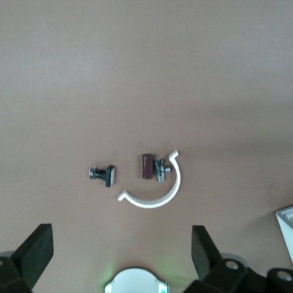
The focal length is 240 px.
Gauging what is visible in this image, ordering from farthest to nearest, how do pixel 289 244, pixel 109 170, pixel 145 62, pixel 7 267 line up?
pixel 289 244 → pixel 109 170 → pixel 145 62 → pixel 7 267

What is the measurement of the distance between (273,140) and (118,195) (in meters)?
0.422

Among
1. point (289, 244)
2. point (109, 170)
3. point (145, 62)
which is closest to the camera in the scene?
point (145, 62)

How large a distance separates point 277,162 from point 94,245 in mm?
553

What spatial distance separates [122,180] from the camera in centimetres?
62.7

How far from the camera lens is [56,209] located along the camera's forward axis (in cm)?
64.9

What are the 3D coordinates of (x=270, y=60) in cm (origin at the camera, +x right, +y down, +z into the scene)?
(28.4, -19.8, 55.2)

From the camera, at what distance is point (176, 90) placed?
1.862 ft

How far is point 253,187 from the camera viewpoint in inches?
24.97

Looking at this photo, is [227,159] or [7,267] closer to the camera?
[7,267]

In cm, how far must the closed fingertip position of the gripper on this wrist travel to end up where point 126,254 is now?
58.6

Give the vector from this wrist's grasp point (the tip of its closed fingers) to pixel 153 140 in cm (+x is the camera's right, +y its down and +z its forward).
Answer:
(3.4, -7.9, 43.7)

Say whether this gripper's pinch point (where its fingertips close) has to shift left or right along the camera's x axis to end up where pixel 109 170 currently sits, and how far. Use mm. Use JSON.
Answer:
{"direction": "left", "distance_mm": 78}

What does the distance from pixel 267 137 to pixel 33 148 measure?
1.956 feet

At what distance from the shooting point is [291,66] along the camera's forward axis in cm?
55.6

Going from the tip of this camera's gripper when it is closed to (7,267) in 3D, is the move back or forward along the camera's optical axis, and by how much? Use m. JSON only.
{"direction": "back", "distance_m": 0.063}

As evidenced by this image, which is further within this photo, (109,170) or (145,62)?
(109,170)

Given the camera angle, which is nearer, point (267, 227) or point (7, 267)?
point (7, 267)

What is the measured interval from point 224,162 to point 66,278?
588mm

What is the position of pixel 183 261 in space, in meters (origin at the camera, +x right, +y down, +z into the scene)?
(0.109, 0.340, 0.697)

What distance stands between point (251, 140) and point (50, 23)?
0.554 metres

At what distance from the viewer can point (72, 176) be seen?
24.57 inches

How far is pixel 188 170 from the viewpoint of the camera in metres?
0.621

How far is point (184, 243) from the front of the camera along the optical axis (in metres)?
0.681

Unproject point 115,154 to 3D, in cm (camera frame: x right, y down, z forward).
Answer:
(-8.2, 2.0, 60.9)

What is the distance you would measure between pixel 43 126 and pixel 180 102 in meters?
0.348

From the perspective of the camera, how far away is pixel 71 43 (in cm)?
53.8
